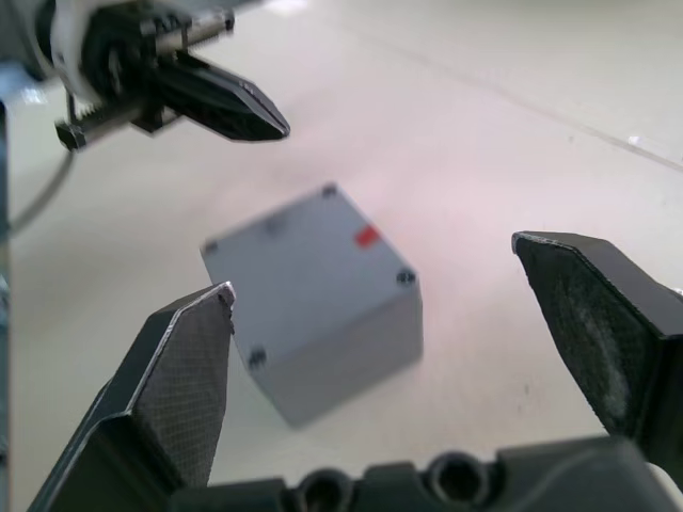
If I'm looking through this camera, how far away is the lid? Give it in mm. Roughly is fine. Leave out the unit.

171

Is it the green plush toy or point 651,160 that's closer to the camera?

No green plush toy in view

What distance separates point 618,264 from point 184,398? Give it in mm. Roughly is fine. Leave out the unit.

78

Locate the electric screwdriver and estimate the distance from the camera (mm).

Can't see any electric screwdriver

What's the distance to point 60,44 from the camera position? Give it in mm. Roughly is fine. Leave out the unit.

196

